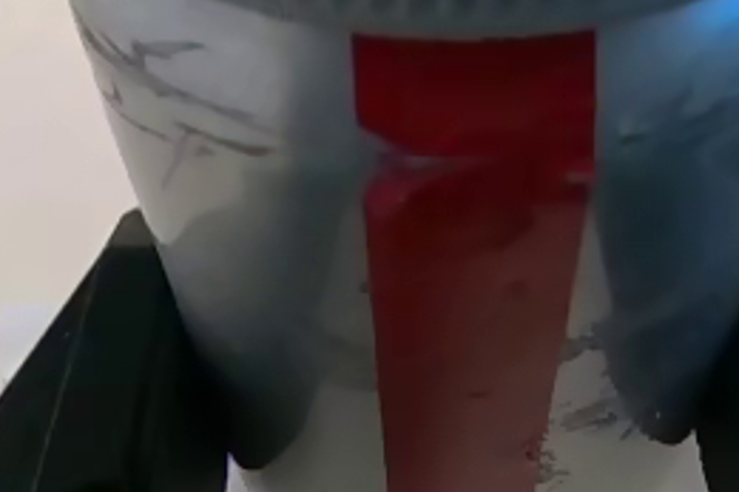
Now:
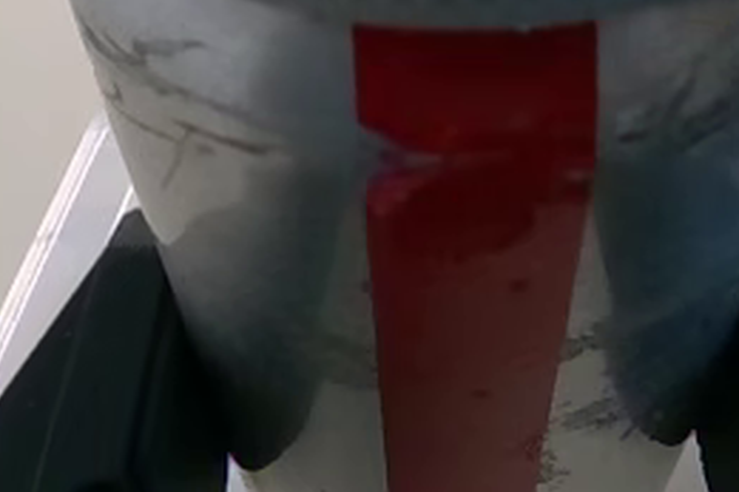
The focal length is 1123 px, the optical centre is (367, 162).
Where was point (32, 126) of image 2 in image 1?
out of view
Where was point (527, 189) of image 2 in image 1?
on the gripper
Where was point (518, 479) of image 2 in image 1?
on the gripper
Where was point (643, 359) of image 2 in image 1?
on the gripper
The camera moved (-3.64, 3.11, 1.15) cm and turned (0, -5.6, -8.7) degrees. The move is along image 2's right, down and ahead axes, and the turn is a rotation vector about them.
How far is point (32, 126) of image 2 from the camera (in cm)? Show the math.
In image 1: out of view, so can't triangulate
Depth by eye ≈ 32.4 cm
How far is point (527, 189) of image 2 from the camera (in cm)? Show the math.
In image 1: it moves with the camera, so can't triangulate
Depth by eye ≈ 6.4 cm
